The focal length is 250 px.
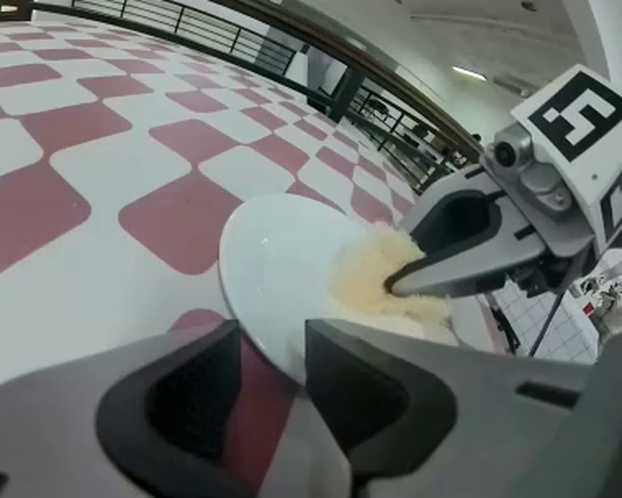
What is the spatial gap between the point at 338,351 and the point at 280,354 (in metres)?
0.034

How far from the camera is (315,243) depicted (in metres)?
0.187

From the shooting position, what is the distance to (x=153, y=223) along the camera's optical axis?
0.405ft

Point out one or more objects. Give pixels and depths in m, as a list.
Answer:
- plate [283, 266]: 0.157 m

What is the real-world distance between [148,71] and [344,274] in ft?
1.280

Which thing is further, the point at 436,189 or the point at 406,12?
the point at 406,12

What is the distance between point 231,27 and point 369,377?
5806 mm

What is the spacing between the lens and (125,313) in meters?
0.089

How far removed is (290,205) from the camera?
0.198 m

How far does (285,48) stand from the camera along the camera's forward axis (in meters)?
4.054

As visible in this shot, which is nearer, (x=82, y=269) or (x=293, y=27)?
(x=82, y=269)

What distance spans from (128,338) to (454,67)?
735.7 centimetres

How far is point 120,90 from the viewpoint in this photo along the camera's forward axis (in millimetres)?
186

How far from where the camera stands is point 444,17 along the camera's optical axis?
10.345ft

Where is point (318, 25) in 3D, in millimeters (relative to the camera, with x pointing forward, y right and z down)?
(624, 53, -735)

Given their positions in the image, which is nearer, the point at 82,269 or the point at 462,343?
the point at 82,269

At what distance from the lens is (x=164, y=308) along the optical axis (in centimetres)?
10.1

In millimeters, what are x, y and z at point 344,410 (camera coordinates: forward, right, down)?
(91, 14, 62)
